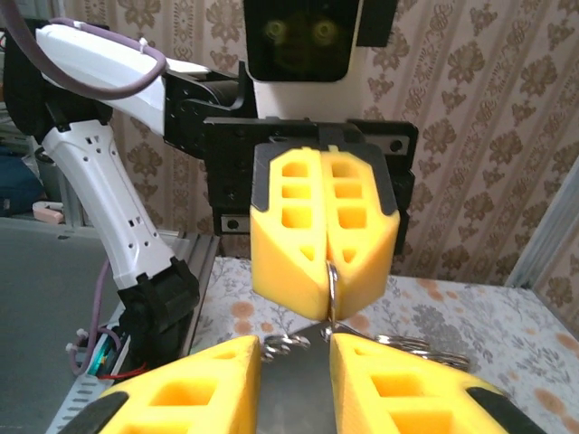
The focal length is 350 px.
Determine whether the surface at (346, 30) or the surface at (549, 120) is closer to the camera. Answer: The surface at (346, 30)
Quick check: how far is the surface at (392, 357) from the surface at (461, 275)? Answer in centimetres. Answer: 88.2 cm
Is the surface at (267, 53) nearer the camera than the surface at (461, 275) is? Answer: Yes
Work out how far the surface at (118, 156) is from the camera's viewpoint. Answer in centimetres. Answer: 42.2 cm
